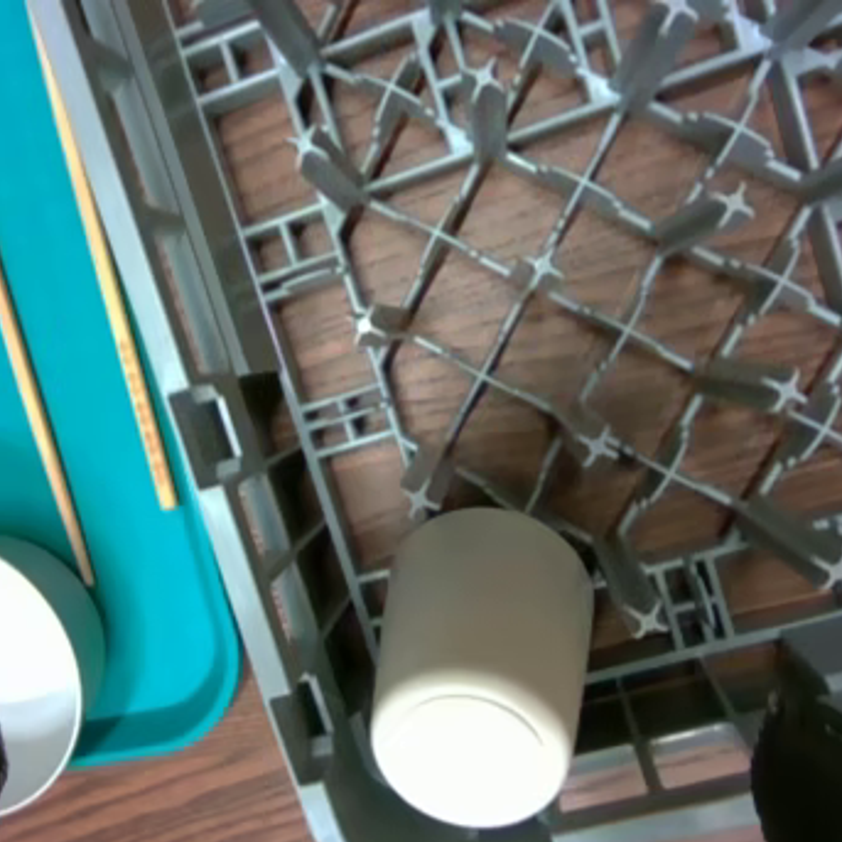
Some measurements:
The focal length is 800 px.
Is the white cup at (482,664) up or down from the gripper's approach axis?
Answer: down
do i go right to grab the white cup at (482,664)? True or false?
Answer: true
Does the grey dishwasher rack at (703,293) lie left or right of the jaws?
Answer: right
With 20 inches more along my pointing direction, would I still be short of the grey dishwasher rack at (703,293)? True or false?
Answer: false
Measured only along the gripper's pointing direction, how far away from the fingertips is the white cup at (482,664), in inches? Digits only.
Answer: 3.9
